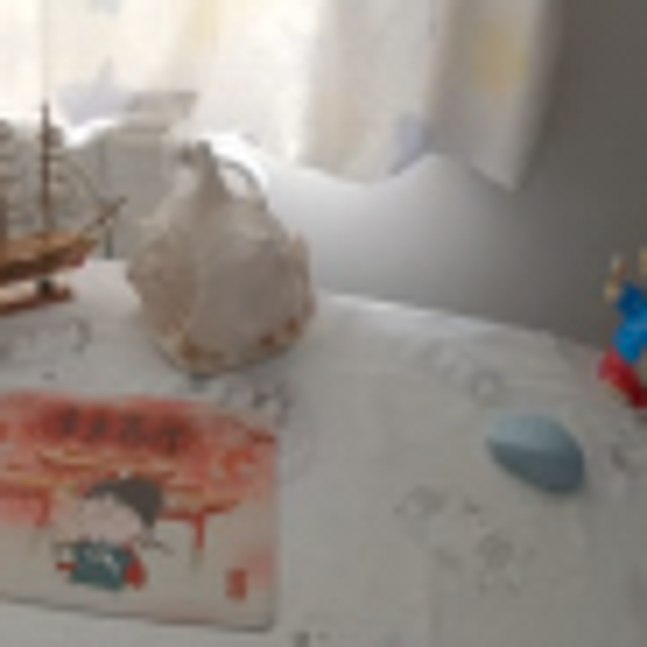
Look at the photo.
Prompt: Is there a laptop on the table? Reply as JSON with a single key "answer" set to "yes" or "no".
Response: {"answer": "no"}

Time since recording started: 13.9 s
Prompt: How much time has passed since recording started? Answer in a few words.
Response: 13.9 s

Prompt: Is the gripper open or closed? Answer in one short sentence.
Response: The gripper can't be seen in this photo, so there's no telling whether it is open or closed.

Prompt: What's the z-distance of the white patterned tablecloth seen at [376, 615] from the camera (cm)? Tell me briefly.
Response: Depth: 38.8 cm.

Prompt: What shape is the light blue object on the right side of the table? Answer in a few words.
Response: A smooth, rounded oval

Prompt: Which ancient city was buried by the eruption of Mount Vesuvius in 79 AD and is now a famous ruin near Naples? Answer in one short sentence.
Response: The city was Pompeii.

